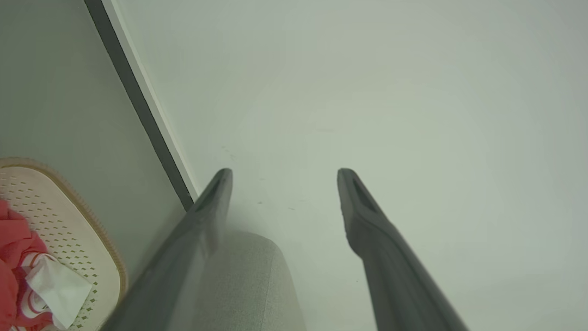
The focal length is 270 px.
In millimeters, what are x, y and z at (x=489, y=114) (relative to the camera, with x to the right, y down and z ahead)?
(437, -114, 595)

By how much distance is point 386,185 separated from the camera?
2.381 ft

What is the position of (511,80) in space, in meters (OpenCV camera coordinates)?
(0.454, -0.178, 0.553)

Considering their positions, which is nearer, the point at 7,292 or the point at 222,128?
the point at 7,292

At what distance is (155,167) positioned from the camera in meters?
0.73

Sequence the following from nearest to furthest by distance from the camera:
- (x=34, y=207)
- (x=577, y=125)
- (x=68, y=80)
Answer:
(x=34, y=207), (x=68, y=80), (x=577, y=125)

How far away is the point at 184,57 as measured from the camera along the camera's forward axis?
0.59 metres

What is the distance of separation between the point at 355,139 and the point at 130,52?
1.838 ft

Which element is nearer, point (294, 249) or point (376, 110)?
point (376, 110)

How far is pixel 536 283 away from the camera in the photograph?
0.85 m

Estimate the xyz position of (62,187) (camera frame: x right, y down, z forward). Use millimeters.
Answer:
(-310, 29, 333)

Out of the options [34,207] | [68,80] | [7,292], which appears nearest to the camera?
[7,292]

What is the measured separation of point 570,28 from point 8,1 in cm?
99.9

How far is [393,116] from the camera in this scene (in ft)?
2.04

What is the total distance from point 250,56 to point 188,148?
0.984 feet

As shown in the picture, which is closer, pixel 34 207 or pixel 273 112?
pixel 34 207

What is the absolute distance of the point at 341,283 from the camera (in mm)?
950

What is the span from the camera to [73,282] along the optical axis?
0.40m

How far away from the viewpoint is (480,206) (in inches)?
28.73

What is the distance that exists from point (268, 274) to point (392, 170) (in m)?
0.42

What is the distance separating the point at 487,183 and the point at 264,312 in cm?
64.2

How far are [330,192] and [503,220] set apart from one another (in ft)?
1.61

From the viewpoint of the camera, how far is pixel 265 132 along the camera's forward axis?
66.8 cm
